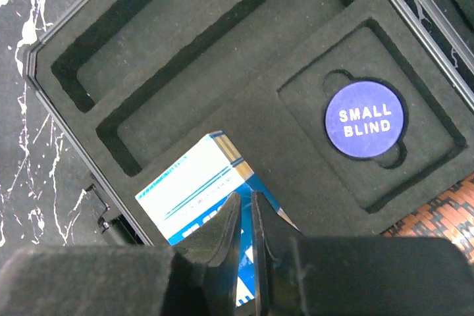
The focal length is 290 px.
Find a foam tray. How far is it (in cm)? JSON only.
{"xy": [155, 72], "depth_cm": 17.3}
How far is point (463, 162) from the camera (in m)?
0.155
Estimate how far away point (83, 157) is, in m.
0.185
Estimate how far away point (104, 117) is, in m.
0.181
